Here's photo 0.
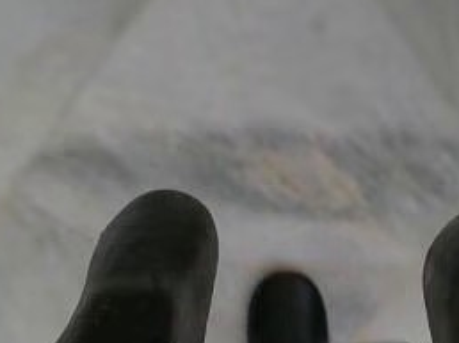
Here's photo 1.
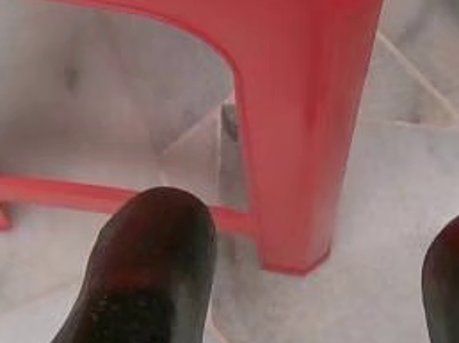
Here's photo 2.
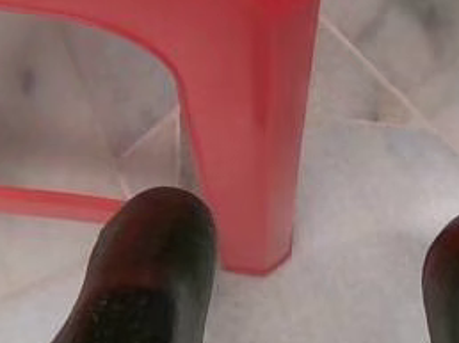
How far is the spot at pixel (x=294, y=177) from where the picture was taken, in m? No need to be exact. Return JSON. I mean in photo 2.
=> {"estimate_m": 0.46}
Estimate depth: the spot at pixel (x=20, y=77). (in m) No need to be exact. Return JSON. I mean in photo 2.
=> {"estimate_m": 0.71}
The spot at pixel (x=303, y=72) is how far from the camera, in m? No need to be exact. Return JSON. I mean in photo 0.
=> {"estimate_m": 0.64}
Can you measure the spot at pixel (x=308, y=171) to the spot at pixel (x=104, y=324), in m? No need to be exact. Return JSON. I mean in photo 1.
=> {"estimate_m": 0.36}
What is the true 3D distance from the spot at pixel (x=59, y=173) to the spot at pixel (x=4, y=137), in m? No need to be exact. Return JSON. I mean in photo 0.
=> {"estimate_m": 0.06}
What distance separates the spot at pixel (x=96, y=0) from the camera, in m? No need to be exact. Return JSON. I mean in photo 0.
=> {"estimate_m": 0.65}
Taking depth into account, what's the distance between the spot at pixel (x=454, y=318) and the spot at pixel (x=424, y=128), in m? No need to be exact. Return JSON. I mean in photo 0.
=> {"estimate_m": 0.57}
